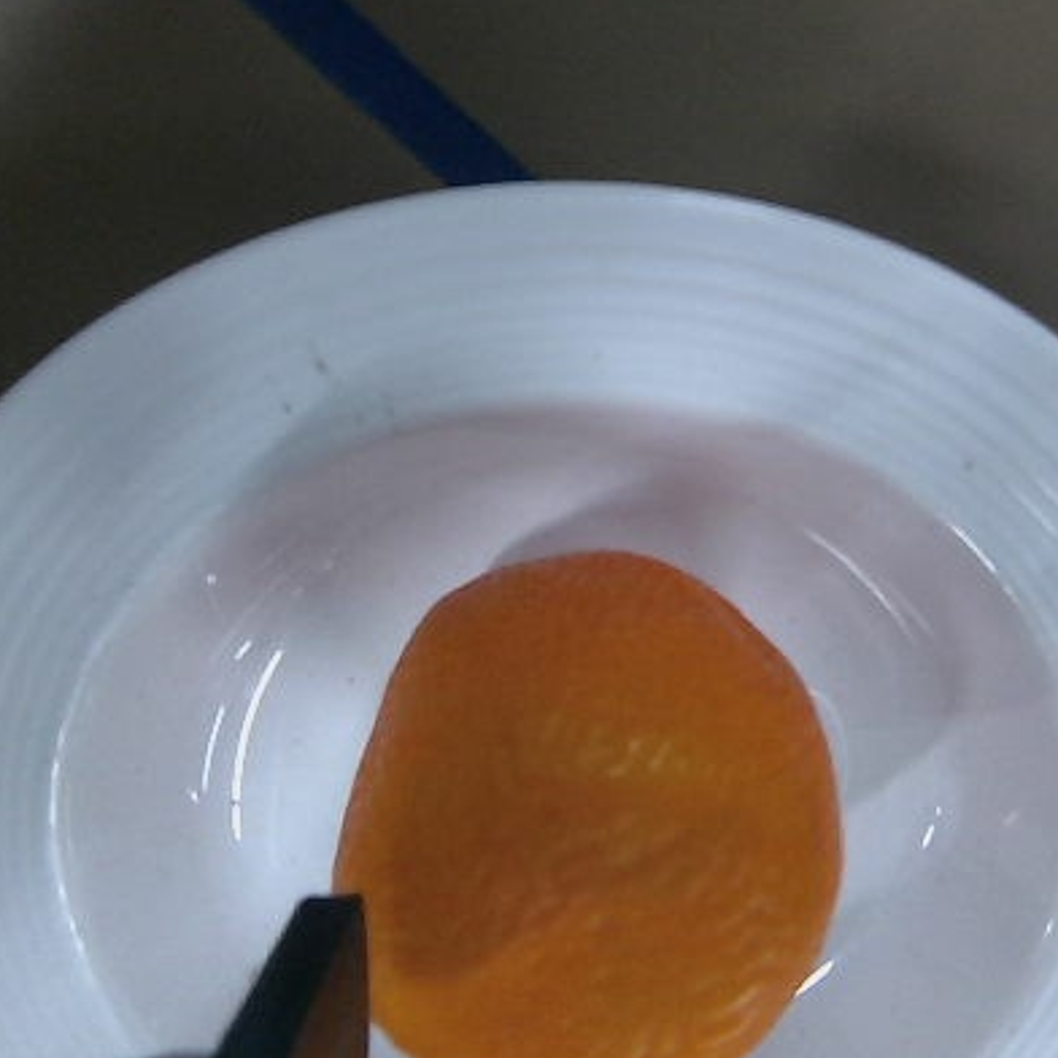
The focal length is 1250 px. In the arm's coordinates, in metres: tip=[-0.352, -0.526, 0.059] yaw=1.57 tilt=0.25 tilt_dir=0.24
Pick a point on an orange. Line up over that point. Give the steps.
Orange: pixel (592, 840)
Going straight down, the gripper lands at: (735, 936)
Gap right in the image ~ -0.018 m
Gap up in the image ~ 0.021 m
Image right, in the arm's axes = (cos(yaw), sin(yaw)) = (cos(1.57), sin(1.57)) = (0.001, 1.000)
Image up, in the arm's axes = (-sin(yaw), cos(yaw)) = (-1.000, 0.001)
Move = gap right * image right + gap up * image up = -0.018 * (0.001, 1.000) + 0.021 * (-1.000, 0.001) = (-0.021, -0.018) m
New position = tip + move = (-0.352, -0.526) + (-0.021, -0.018) = (-0.373, -0.544) m
Distance to move = sqrt((-0.021)**2 + (-0.018)**2) = 0.028 m
Lined up already (within 0.02 m)? 0.028 >= 0.02, so no
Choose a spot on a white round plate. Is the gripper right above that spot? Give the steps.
White round plate: pixel (149, 603)
Going straight down, the gripper lands at: (735, 936)
Gap right in the image ~ -0.081 m
Gap up in the image ~ 0.033 m
Image right, in the arm's axes = (cos(yaw), sin(yaw)) = (cos(1.57), sin(1.57)) = (0.001, 1.000)
Image up, in the arm's axes = (-sin(yaw), cos(yaw)) = (-1.000, 0.001)
Move = gap right * image right + gap up * image up = -0.081 * (0.001, 1.000) + 0.033 * (-1.000, 0.001) = (-0.033, -0.081) m
New position = tip + move = (-0.352, -0.526) + (-0.033, -0.081) = (-0.385, -0.607) m
Distance to move = sqrt((-0.033)**2 + (-0.081)**2) = 0.087 m
Lined up (within 0.02 m)? 0.087 >= 0.02, so no
